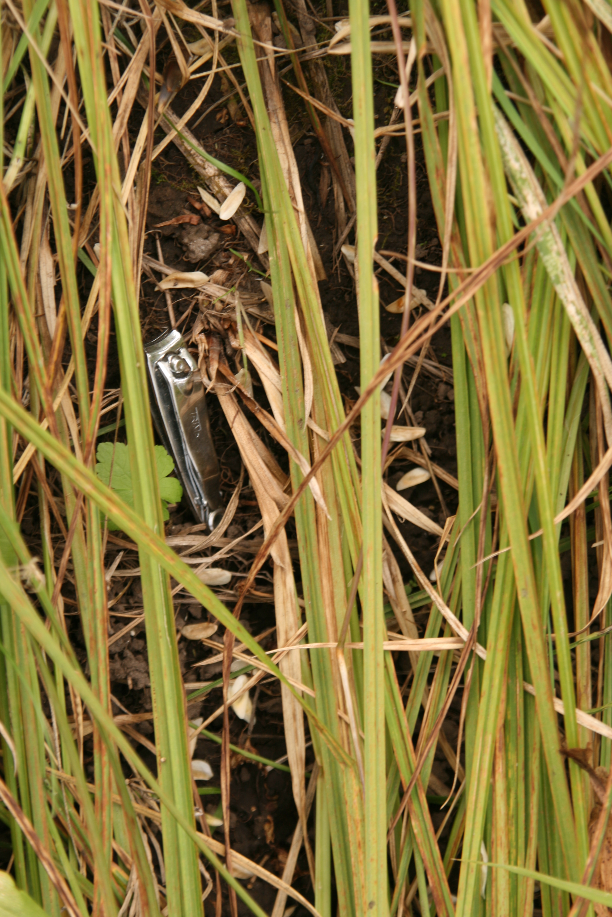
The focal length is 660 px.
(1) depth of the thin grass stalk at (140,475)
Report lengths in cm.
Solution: Roughly 16.4 centimeters from the viewpoint.
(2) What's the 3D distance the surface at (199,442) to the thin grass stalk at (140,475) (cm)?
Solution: 4.0 centimeters or so.
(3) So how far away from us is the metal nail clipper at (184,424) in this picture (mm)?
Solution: It's about 200 millimeters away.
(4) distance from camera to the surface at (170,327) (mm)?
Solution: It's about 204 millimeters away.
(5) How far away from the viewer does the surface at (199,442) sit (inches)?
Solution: About 7.9 inches.
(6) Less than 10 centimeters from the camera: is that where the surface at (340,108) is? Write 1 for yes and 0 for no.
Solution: 0
